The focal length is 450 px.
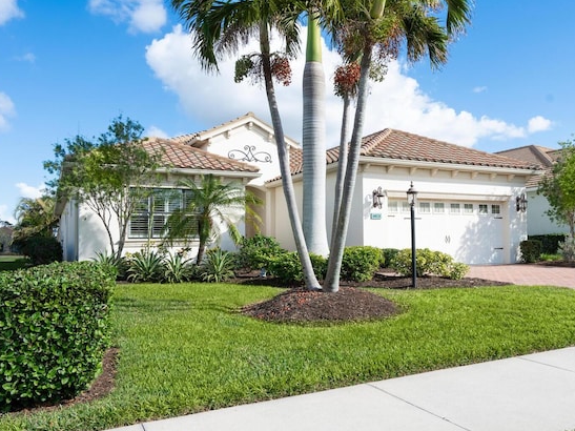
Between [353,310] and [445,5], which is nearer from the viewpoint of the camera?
[353,310]

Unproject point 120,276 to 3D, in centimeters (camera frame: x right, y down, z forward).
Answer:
(-470, 173, 1296)

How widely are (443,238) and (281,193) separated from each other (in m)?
6.71

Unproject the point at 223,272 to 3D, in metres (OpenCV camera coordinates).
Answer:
(-1.81, 1.63, 12.92)

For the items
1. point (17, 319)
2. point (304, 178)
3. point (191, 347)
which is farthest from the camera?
point (304, 178)

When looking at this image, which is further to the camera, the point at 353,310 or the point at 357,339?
the point at 353,310

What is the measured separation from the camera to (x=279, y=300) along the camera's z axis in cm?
812

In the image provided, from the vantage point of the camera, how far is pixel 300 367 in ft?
15.9

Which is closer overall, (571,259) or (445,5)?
(445,5)

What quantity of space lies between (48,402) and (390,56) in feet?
25.6

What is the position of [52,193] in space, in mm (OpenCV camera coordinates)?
(-6902, -631, 13570)

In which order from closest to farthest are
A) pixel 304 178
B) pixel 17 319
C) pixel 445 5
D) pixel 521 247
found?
pixel 17 319 → pixel 445 5 → pixel 304 178 → pixel 521 247

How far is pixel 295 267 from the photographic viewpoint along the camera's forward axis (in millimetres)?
11462

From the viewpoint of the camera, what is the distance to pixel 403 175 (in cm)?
1589

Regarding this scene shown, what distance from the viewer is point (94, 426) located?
3619mm

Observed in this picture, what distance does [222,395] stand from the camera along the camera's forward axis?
410 cm

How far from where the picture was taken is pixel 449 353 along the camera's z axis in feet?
17.3

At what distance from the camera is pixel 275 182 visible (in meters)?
18.8

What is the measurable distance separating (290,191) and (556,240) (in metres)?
17.7

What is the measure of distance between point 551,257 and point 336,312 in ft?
52.8

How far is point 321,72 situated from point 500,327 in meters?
7.48

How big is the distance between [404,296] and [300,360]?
4.49m

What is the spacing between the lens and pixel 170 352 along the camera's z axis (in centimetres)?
551
